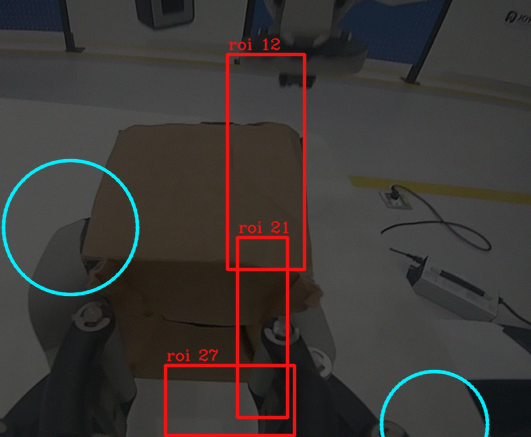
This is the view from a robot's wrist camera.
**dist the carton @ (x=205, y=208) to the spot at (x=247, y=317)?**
40 mm

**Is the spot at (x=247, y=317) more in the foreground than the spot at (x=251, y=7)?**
Yes

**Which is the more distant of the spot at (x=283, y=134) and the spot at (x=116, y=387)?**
The spot at (x=283, y=134)

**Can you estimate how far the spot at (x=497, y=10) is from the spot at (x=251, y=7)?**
1927 mm

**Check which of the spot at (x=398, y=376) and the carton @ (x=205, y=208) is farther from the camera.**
The spot at (x=398, y=376)

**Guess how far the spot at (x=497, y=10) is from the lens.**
2904 mm

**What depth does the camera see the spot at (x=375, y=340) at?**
288 mm

